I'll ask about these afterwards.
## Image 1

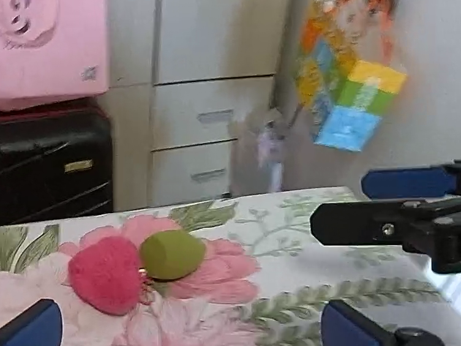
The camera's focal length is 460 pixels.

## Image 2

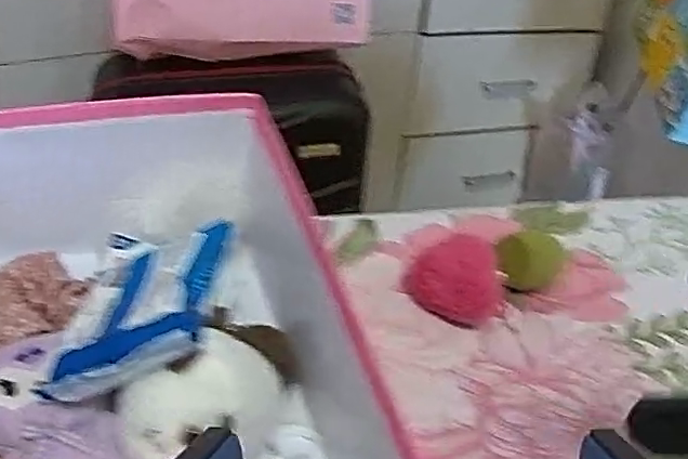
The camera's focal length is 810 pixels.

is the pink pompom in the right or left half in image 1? left
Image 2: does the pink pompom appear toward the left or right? right
